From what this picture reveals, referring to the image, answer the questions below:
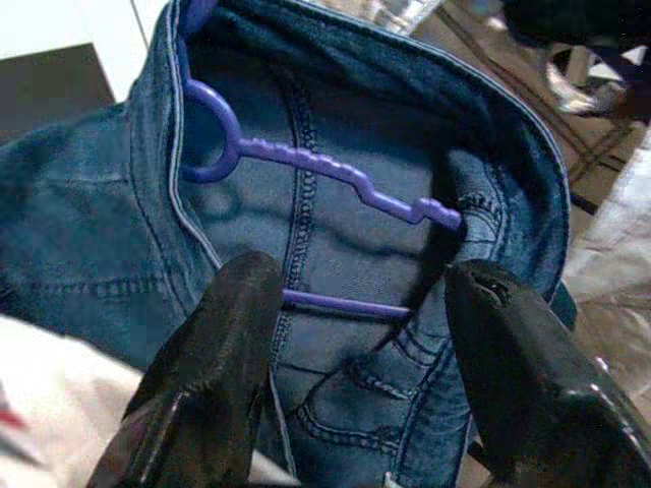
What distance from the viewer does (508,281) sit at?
0.264 ft

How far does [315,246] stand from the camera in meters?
0.185

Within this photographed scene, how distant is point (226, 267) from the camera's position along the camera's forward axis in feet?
0.297

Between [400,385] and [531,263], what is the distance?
76 millimetres

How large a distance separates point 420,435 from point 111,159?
0.171 meters

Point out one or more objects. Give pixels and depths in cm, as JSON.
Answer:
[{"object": "denim", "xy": [326, 234], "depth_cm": 18.5}]

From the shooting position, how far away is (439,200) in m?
0.187

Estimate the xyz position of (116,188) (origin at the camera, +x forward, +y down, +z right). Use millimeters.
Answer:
(155, -20, -80)

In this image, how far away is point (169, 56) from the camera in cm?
12.7

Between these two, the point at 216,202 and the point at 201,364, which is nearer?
the point at 201,364

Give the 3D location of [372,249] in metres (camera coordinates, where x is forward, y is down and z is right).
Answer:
(0.187, 0.003, 0.019)

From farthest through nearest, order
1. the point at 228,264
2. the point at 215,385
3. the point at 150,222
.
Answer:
the point at 150,222, the point at 228,264, the point at 215,385

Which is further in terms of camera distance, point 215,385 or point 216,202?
point 216,202

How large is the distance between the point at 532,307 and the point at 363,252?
11.7 cm

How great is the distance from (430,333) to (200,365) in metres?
0.132

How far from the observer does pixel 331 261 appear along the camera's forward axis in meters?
0.187

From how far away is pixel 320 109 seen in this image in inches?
6.81

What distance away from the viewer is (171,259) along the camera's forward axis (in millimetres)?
156
